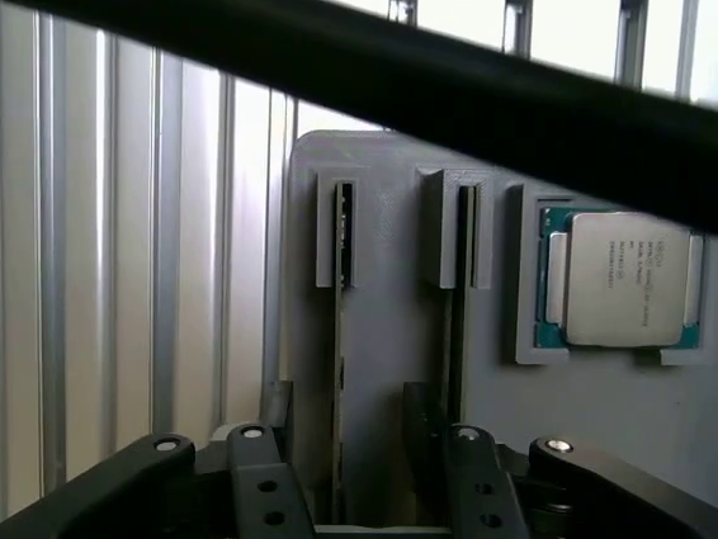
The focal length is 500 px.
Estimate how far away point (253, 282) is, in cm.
17.6
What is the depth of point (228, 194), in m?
0.175
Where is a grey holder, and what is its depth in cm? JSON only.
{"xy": [395, 209], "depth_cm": 16.8}
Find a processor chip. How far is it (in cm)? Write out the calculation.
Position in the image: (617, 279)
Edge pixels: (541, 277), (694, 281)
Apparent size = sqrt((694 - 541)^2 + (281 - 277)^2) = 153 px
Physical size: about 4.9 cm
Distance from the camera = focal length * physical size / apparent size = 500 * 4.9 / 153 = 16.0 cm
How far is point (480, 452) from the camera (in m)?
0.099
